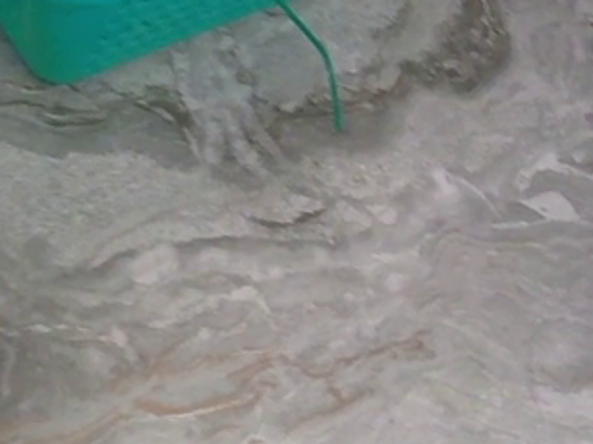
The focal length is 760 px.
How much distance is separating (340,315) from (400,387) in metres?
0.041

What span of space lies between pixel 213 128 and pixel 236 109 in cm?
1.9

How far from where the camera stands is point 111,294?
0.316 m

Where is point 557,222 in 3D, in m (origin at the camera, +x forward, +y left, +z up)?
(0.431, -0.145, 0.000)

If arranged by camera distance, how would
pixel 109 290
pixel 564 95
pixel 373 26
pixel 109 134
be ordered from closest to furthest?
pixel 109 290
pixel 109 134
pixel 373 26
pixel 564 95

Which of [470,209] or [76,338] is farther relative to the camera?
[470,209]

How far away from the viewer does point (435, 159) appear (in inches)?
16.61

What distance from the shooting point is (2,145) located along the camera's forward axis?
1.086 ft

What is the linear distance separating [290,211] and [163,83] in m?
0.092

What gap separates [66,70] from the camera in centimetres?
33.9

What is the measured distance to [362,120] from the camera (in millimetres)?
417

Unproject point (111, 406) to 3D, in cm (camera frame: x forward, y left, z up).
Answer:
(29.5, 7.3, -7.2)

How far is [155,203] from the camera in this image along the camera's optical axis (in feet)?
1.132

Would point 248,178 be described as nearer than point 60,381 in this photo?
No

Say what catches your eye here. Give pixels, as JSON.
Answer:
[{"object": "thin green wire", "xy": [323, 55]}]

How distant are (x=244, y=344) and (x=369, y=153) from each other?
134 mm

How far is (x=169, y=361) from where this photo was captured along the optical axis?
312 mm

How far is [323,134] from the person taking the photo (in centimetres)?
40.2
